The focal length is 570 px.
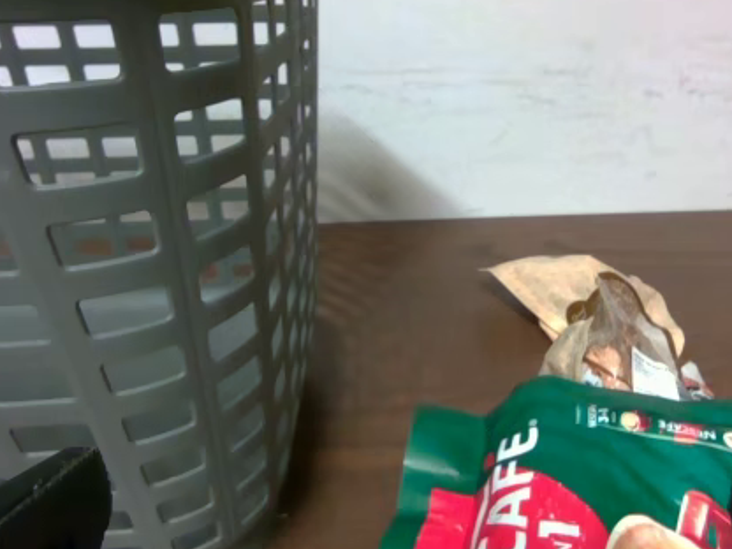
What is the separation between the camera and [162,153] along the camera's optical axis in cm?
14.8

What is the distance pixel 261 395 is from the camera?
8.75 inches

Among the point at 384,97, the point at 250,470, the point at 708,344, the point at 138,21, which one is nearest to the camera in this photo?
the point at 138,21

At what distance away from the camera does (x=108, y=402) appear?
0.181 metres

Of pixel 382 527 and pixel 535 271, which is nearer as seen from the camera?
pixel 382 527

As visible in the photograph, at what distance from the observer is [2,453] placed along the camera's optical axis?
0.191m

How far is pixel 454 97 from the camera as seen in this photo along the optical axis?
1.857 ft

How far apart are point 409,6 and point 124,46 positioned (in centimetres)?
45.3

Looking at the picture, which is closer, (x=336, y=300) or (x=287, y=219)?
(x=287, y=219)

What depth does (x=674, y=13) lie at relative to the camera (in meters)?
0.518

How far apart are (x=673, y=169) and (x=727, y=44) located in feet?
0.425

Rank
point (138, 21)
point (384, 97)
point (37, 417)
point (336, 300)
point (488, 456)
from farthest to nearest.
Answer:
point (384, 97) > point (336, 300) > point (488, 456) > point (37, 417) > point (138, 21)

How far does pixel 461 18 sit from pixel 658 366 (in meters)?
0.366

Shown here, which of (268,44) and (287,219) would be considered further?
(287,219)

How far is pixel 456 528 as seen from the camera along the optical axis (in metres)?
0.249

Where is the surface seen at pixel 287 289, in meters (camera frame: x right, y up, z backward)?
(-0.033, -0.007, -0.250)

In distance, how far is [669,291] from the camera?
465mm

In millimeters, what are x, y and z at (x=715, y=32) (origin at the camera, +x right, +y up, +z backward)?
(339, 236, -523)

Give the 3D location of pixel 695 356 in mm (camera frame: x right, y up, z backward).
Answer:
(237, -59, -386)

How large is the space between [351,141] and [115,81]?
1.541 feet

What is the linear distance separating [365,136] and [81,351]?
0.458m

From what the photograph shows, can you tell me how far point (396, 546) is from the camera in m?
0.247

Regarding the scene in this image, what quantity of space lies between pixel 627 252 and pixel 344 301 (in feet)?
0.915
